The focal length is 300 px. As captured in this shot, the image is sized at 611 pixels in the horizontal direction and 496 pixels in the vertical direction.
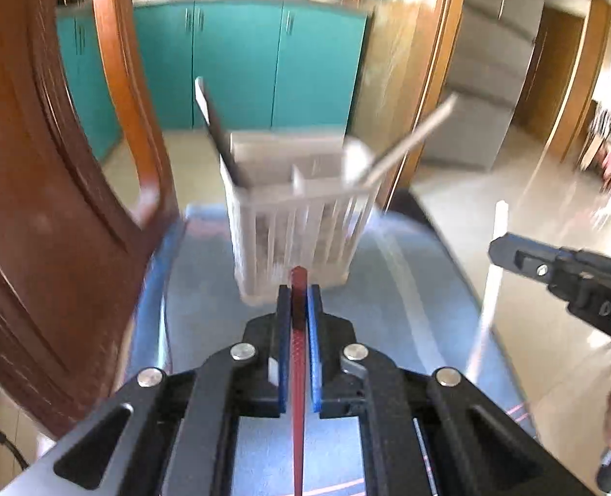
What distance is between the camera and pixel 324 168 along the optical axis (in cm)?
32.3

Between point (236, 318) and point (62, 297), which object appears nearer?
point (62, 297)

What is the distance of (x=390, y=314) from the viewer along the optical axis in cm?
34.0

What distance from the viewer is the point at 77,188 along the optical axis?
0.160 m

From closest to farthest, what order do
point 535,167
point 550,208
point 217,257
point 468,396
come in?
point 468,396 → point 217,257 → point 550,208 → point 535,167

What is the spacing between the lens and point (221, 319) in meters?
0.309

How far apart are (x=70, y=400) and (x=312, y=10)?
60.42 inches

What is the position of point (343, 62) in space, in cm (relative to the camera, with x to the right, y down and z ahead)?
(19.8, -92.7, 128.3)

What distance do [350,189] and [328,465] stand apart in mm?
258

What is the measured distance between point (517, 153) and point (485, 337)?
2.907 metres

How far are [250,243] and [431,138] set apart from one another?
1.552 m

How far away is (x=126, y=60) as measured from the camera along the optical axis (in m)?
0.206

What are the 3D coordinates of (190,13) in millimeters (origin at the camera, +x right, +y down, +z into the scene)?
(-523, -1062, 976)

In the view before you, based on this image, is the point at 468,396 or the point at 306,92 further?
the point at 306,92

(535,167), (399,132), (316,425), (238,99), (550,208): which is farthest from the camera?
(535,167)

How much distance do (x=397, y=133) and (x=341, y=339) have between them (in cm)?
113.0

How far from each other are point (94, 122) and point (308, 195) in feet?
4.163

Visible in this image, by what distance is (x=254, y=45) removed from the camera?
45.74 inches

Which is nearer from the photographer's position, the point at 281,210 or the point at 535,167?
the point at 281,210

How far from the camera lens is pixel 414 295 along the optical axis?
360 millimetres

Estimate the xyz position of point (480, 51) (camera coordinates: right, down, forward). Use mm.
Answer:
(949, -1011, 1127)

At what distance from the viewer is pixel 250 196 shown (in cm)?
23.9

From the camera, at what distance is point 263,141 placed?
278 mm
